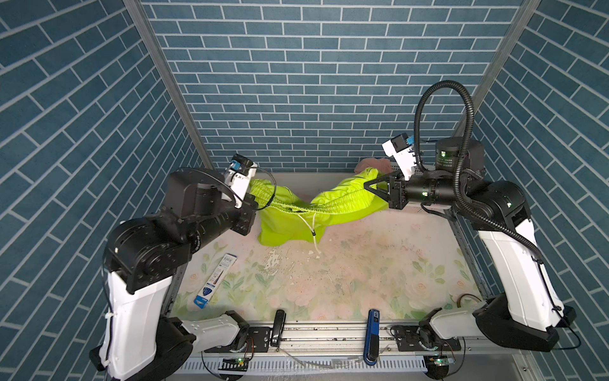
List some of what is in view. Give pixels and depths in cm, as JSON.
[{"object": "blue black handheld device", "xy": [372, 336], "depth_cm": 74.1}]
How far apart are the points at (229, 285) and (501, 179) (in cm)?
106.8
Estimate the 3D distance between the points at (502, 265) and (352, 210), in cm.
29.2
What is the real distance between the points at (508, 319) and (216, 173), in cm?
56.2
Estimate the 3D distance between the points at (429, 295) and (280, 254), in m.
0.582
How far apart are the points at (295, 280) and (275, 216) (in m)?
0.331
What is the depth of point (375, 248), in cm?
97.3
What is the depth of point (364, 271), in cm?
90.5
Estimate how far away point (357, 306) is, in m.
0.826
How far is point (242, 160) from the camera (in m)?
0.418
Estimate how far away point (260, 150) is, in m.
1.172
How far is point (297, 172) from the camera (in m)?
1.303
